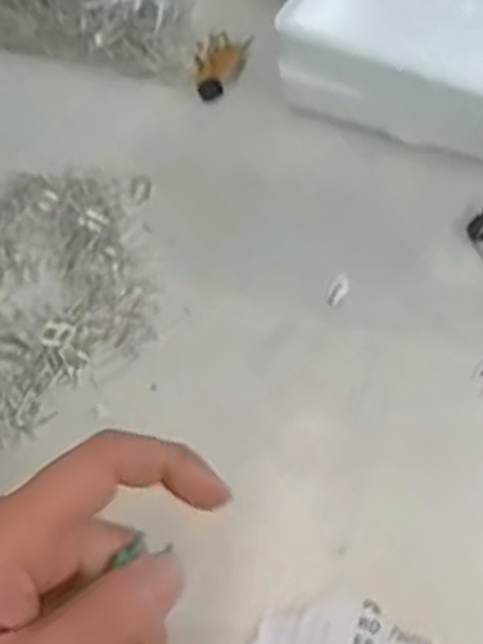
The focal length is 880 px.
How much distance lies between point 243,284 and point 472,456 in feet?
0.442

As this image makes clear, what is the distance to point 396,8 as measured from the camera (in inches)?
17.78

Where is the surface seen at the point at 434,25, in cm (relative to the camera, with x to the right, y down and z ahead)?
(10.1, -15.6, 44.3)

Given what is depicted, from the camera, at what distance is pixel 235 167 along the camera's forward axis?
46.8 centimetres

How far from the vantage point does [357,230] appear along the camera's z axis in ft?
1.442

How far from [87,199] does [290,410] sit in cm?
15.2

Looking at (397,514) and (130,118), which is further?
(130,118)

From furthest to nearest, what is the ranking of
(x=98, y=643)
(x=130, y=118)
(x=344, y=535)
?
1. (x=130, y=118)
2. (x=344, y=535)
3. (x=98, y=643)

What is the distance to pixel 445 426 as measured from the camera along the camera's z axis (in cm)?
39.0

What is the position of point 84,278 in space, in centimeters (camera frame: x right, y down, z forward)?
(-7.5, -2.2, 44.1)

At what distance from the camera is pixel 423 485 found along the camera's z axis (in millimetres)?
380

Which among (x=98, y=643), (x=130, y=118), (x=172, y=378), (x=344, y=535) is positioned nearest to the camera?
(x=98, y=643)

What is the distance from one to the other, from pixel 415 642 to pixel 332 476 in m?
0.073

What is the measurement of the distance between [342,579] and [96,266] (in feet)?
0.614

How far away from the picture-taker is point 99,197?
0.457 metres

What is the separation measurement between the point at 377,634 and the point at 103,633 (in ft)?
0.375

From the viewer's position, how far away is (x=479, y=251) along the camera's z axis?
426 mm

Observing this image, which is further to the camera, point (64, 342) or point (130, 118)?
point (130, 118)

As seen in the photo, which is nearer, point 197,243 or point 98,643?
point 98,643

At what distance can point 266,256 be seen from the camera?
43.8 centimetres

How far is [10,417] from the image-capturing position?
414 mm

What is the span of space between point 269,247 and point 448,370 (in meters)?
0.108

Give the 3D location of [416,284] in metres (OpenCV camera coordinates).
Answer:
(0.086, -0.018, 0.425)
